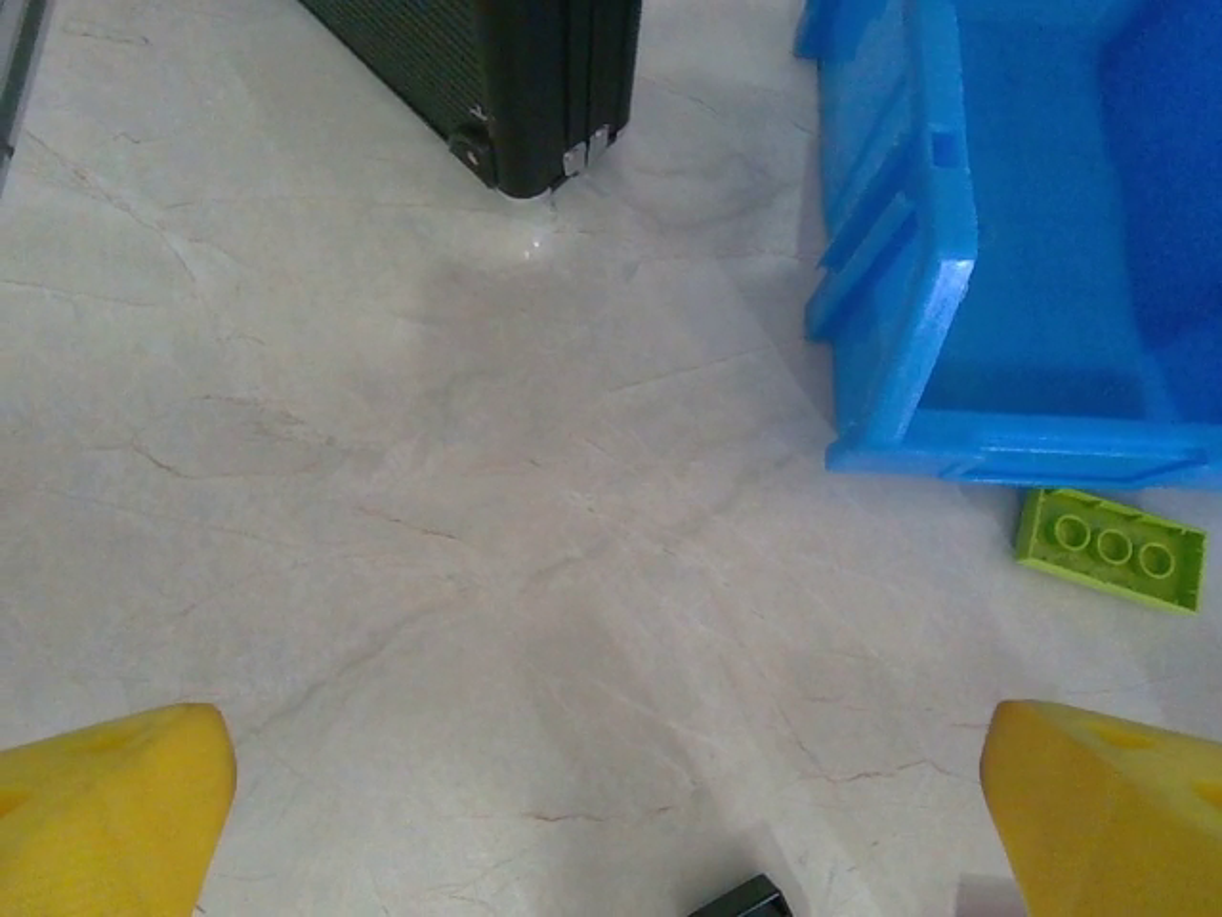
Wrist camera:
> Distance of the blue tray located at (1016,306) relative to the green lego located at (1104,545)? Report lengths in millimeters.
approx. 100 mm
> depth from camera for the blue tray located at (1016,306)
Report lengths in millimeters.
approx. 304 mm
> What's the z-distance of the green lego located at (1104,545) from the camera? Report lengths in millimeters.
approx. 276 mm
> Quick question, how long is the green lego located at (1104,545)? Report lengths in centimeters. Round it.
approx. 7 cm
